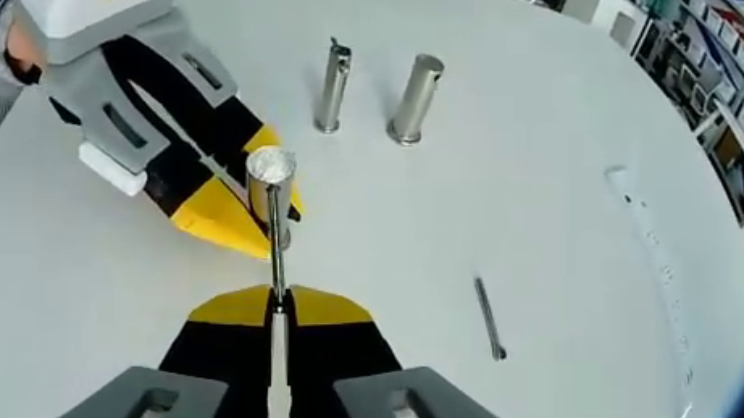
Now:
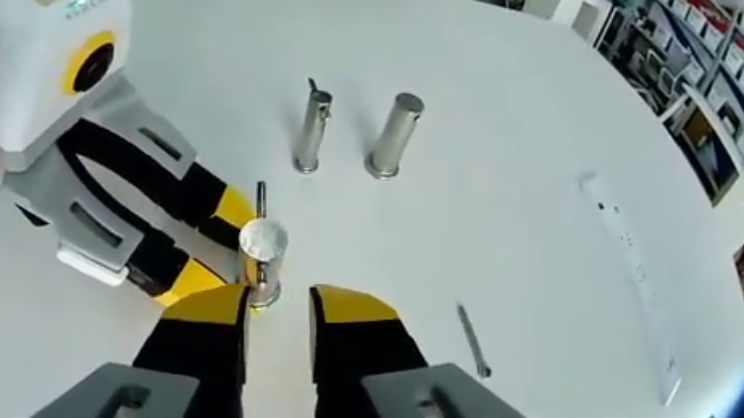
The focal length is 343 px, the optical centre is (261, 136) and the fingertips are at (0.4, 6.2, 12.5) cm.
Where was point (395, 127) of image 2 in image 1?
[416, 90]
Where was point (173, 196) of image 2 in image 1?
[206, 122]
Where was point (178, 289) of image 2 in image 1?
[195, 207]
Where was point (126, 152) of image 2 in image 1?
[167, 73]
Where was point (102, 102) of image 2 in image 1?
[150, 24]
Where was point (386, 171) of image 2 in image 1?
[408, 137]
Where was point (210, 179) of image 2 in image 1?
[246, 115]
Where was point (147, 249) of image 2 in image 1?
[171, 158]
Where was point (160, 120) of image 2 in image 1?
[205, 51]
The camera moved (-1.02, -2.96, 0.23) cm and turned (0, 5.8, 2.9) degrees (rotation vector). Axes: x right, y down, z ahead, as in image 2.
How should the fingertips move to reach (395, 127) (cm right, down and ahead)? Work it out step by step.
Same point in image 1: (416, 90)
Lens distortion: too large to triangulate
Depth ≈ 20.6 cm
Right of the camera ≈ 8.5 cm
Down from the camera ≈ -0.6 cm
Offset = (right, down, depth) − fingertips = (8.5, -0.6, 20.6) − (0.4, 6.2, 12.5) = (8.1, -6.8, 8.1) cm
Between the fingers? no
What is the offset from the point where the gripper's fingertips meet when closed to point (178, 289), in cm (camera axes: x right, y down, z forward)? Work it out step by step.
Same point in image 1: (195, 207)
Lens distortion: too large to triangulate
Depth ≈ 13.3 cm
Right of the camera ≈ -3.5 cm
Down from the camera ≈ 6.5 cm
Offset = (right, down, depth) − fingertips = (-3.5, 6.5, 13.3) − (0.4, 6.2, 12.5) = (-3.9, 0.3, 0.8) cm
Between the fingers? maybe
